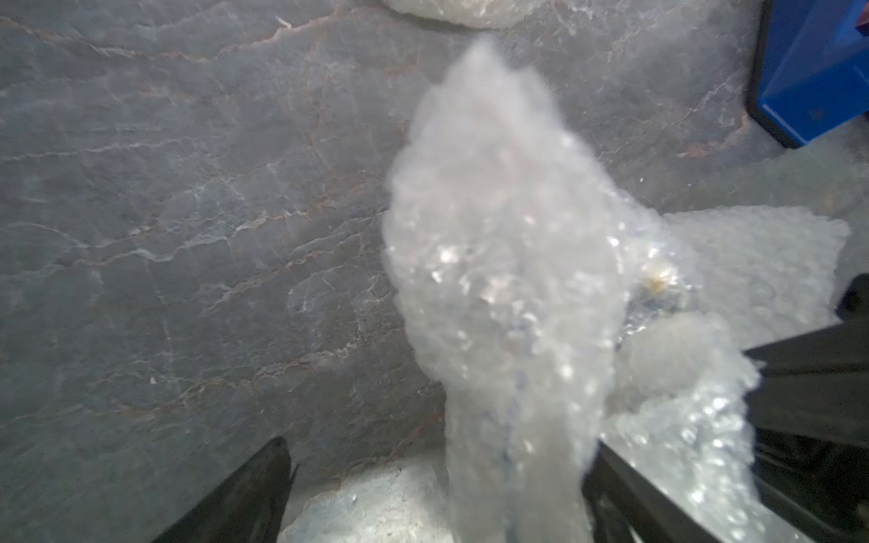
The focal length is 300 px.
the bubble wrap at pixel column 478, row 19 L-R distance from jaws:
28 mm to the right
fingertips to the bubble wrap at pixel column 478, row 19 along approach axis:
161 mm
